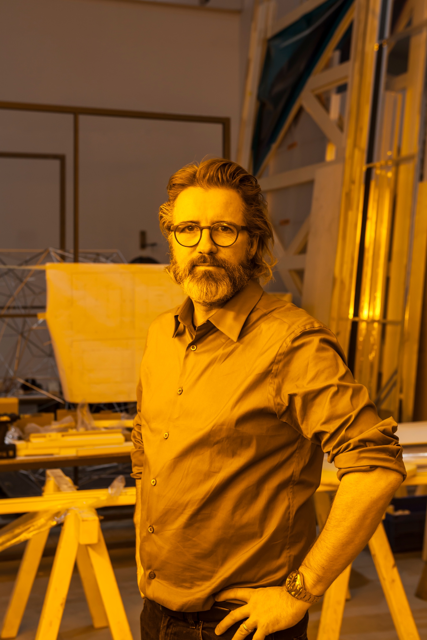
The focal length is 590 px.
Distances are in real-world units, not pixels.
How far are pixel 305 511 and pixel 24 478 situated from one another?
3.80 m

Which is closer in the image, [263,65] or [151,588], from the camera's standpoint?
[151,588]

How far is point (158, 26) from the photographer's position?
18.3 ft

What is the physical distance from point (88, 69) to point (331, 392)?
17.1 ft

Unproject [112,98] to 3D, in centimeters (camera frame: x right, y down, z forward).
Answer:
(-94, -207, 553)

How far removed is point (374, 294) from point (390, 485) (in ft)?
8.68

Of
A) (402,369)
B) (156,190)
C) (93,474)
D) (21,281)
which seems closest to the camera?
(402,369)

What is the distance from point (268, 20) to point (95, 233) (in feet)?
7.87

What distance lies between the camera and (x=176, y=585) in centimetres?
117

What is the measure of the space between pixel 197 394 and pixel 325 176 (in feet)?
9.80

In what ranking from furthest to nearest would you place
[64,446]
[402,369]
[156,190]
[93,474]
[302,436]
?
[156,190] > [93,474] > [402,369] > [64,446] > [302,436]

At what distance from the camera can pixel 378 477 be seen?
98 centimetres

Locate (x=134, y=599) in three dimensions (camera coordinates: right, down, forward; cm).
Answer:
(-37, 129, 275)

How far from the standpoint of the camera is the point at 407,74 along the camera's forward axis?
3.30 meters

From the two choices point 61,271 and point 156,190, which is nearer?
point 61,271

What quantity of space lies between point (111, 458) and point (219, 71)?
14.6 ft

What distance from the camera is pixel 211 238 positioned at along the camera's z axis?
120 cm

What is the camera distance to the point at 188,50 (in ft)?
18.7

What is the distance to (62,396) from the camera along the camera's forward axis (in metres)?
3.87

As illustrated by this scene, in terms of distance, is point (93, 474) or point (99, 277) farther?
point (93, 474)

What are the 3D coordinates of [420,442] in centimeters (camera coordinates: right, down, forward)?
(80, 47, 230)

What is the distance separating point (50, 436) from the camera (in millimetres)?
2549

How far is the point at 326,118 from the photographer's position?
389cm
